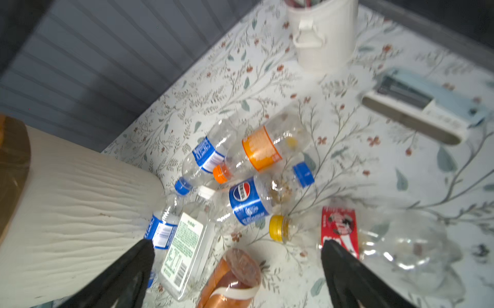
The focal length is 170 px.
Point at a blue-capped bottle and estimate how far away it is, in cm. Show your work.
Position in the image: (247, 202)
Edge pixels: (212, 219), (310, 170)
Span in the image = √((310 − 212)² + (219 − 170)²) = 110 px
Actual span ≈ 15.0 cm
Distance from the camera = focal length × actual span / span in the image = 170 × 15.0 / 110 = 23.2 cm
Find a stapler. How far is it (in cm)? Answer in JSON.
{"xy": [431, 109], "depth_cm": 19.0}
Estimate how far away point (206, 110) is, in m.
0.419
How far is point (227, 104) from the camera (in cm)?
39.0
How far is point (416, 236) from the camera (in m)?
0.183
